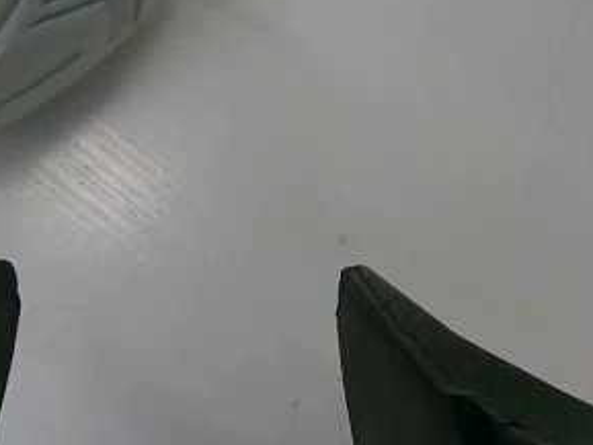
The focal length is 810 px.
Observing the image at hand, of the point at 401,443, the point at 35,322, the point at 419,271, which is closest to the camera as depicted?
the point at 401,443

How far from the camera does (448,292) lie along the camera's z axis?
1.019 ft

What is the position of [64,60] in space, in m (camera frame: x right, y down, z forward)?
(-0.074, -0.052, 0.250)

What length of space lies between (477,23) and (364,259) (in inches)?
4.08

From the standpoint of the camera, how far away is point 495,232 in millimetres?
316

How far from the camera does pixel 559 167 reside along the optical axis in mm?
322

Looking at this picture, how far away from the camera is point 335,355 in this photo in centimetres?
30.2

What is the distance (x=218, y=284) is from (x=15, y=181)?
0.275 ft

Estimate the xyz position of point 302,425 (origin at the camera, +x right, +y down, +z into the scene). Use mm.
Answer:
(1, 73, 298)

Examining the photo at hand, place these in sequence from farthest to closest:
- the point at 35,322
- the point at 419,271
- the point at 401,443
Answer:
the point at 419,271 → the point at 35,322 → the point at 401,443

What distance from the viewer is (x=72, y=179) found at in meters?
0.291

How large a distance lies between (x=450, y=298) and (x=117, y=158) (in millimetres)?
134

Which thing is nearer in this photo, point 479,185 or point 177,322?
point 177,322

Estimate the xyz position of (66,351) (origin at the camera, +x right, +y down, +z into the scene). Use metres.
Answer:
(-0.083, 0.047, 0.286)

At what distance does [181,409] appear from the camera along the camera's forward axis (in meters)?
0.291

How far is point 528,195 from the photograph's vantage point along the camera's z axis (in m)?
0.319

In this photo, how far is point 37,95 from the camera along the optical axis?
10.06 inches

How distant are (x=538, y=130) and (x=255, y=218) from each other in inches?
4.56

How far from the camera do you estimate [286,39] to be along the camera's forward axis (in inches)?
12.16

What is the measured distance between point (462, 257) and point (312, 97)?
0.271 ft

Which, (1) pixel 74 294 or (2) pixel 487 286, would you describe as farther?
(2) pixel 487 286
